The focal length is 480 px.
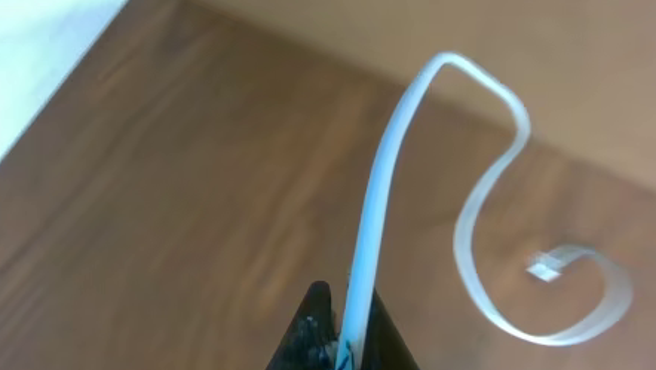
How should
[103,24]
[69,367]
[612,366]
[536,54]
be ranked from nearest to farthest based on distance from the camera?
[536,54], [612,366], [69,367], [103,24]

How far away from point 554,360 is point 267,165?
0.309 meters

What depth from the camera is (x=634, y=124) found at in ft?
1.224

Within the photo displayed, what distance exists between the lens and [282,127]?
0.501 m

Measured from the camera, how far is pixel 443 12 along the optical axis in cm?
37.5

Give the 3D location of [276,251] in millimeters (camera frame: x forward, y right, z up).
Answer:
(461, -48, -63)

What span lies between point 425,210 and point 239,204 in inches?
7.12

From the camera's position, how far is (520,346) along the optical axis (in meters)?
0.407

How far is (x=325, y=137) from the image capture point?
1.612 feet

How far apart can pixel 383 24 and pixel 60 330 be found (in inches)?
16.48

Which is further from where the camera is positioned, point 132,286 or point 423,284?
point 132,286

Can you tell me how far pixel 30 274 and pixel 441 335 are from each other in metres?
0.404

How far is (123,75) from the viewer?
547 mm

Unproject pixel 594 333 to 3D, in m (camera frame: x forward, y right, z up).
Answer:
(0.402, 0.220, -0.122)

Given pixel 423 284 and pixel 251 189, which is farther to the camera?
pixel 251 189

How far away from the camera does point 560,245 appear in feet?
1.401

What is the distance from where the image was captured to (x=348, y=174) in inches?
18.70
